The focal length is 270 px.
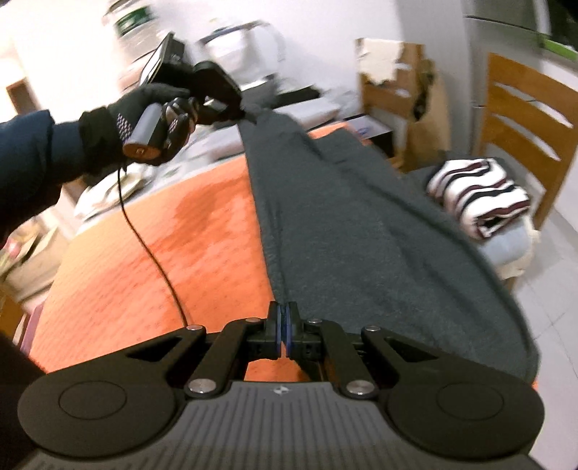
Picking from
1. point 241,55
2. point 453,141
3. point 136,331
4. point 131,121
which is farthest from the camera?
point 453,141

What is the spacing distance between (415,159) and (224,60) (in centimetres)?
76.5

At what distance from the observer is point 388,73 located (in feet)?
2.910

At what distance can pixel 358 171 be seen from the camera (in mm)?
379

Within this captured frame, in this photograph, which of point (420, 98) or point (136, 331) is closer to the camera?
point (136, 331)

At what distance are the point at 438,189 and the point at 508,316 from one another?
449 mm

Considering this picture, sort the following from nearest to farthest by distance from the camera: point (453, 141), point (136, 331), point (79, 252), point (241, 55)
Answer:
point (136, 331), point (79, 252), point (241, 55), point (453, 141)

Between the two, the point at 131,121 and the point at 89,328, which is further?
the point at 89,328

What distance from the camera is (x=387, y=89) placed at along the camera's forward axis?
36.87 inches

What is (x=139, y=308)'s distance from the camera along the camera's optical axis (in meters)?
0.342

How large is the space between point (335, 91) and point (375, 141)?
0.391 metres

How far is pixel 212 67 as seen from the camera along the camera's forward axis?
281 mm

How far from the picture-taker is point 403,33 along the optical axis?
935mm

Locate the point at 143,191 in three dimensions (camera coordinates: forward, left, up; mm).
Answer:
(628, 361, 136)

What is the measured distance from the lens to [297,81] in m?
1.095

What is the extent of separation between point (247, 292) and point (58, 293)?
49.0 cm

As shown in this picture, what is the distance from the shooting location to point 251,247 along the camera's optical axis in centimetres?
36.0

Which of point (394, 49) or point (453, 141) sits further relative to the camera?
point (453, 141)

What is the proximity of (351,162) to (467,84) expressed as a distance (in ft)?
2.902

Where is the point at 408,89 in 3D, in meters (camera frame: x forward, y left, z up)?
(0.818, -0.473, 0.586)

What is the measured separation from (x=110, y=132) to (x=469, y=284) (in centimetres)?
42.6

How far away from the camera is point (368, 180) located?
359 mm

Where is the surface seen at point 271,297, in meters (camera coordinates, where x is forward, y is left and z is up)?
(0.294, 0.013, -0.058)
